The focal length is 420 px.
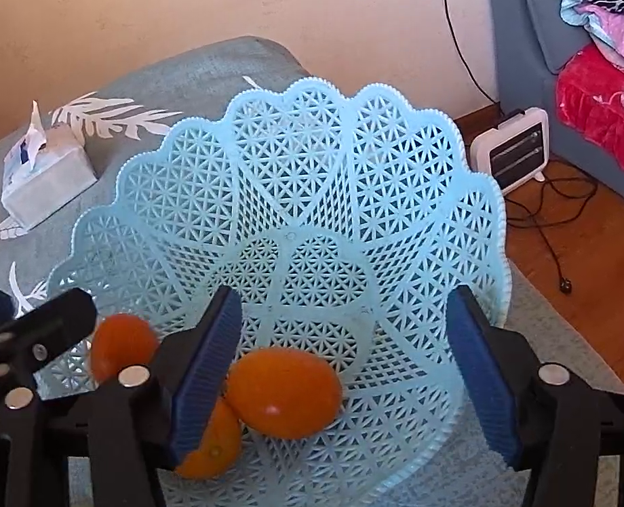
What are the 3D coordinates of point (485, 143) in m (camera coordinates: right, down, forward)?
(0.486, -0.300, 1.067)

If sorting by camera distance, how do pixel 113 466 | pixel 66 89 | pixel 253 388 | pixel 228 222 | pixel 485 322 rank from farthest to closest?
pixel 66 89 → pixel 228 222 → pixel 253 388 → pixel 485 322 → pixel 113 466

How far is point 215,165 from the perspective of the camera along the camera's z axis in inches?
9.49

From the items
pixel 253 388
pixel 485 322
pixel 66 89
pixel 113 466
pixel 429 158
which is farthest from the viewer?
pixel 66 89

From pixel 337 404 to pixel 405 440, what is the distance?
3.7 cm

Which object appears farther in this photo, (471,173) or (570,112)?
(570,112)

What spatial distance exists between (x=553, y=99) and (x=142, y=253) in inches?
53.57

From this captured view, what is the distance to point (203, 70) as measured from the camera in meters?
0.450

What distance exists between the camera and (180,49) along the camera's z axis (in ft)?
3.287

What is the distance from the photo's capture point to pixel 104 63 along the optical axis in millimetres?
952

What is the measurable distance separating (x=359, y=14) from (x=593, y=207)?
938 millimetres

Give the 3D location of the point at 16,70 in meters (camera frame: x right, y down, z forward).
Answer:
(-0.839, -0.463, 0.864)

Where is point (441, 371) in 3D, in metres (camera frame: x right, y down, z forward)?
(0.041, 0.040, 0.129)

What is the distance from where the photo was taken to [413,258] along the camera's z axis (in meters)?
0.181

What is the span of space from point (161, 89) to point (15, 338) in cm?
42.7

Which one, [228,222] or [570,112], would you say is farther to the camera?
[570,112]

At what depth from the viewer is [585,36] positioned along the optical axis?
3.094 ft

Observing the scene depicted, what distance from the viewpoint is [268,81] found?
40.4 centimetres

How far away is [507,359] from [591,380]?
94 millimetres

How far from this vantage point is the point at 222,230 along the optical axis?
9.56 inches

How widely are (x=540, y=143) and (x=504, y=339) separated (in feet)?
4.290

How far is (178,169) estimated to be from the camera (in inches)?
9.37

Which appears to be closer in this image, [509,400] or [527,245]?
[509,400]
